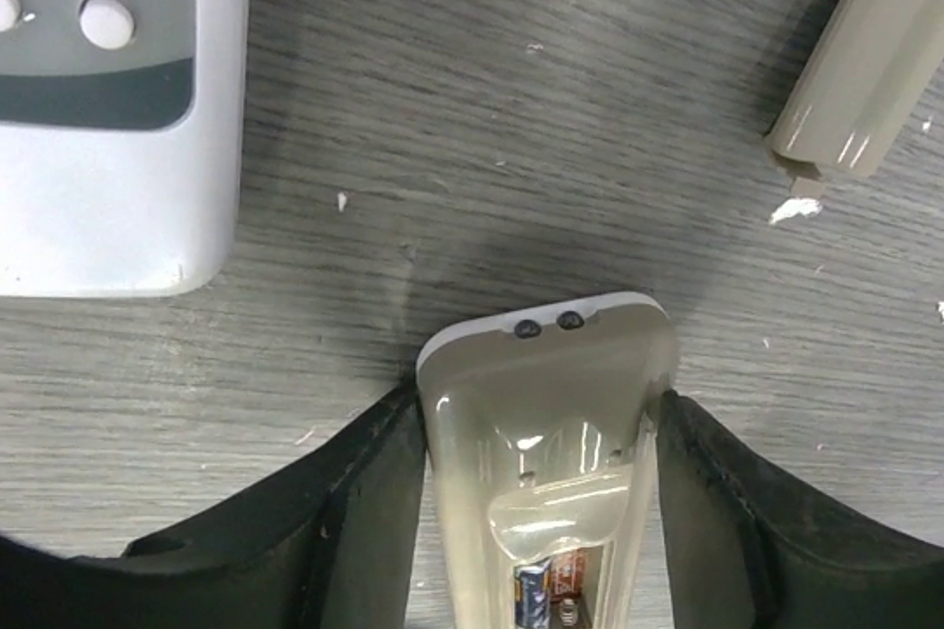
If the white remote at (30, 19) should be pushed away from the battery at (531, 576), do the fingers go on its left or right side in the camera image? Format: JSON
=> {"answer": "right"}
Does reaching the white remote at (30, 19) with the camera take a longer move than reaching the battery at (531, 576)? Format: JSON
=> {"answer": "no"}
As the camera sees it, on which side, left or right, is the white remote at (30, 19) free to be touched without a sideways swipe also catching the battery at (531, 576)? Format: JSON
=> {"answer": "left"}
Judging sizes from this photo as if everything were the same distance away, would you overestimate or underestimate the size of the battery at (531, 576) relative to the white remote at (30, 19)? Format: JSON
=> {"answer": "underestimate"}
